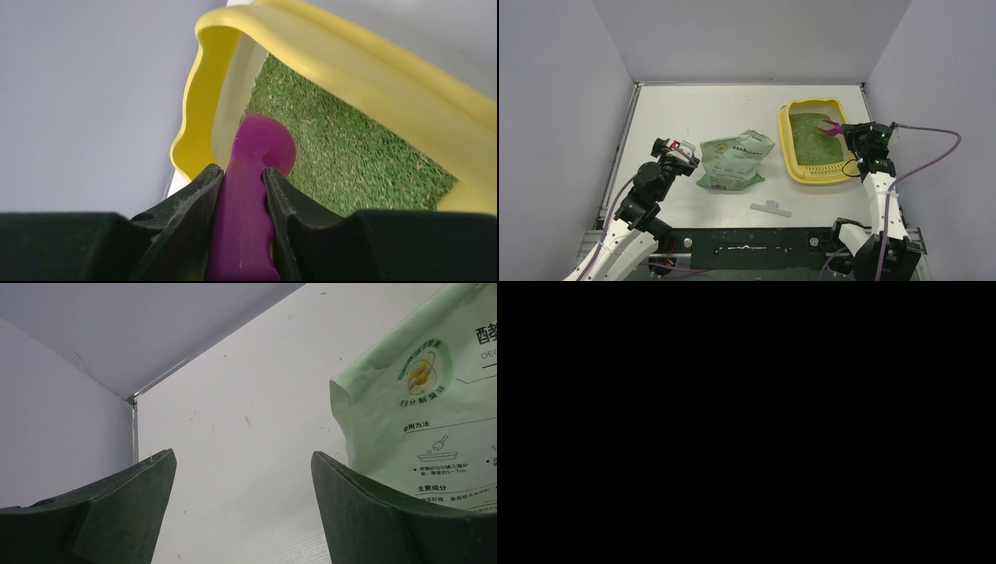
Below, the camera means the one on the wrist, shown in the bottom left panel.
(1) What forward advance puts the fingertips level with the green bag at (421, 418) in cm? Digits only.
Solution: 4.3
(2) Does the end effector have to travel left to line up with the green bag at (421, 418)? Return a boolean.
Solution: false
